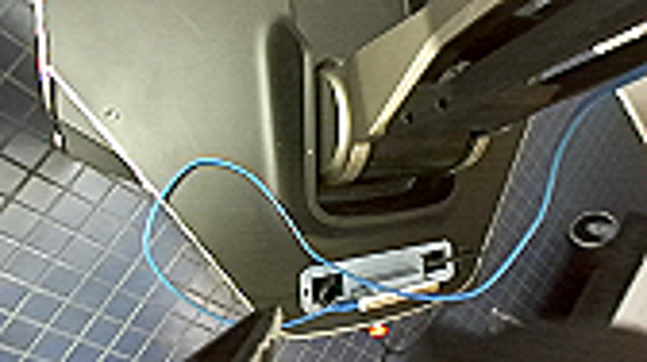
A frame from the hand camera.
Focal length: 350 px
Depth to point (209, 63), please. 35.8 cm
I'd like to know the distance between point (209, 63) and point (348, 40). 19.2 cm
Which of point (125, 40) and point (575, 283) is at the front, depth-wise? point (125, 40)
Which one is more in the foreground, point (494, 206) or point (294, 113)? point (294, 113)
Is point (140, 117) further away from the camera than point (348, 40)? no
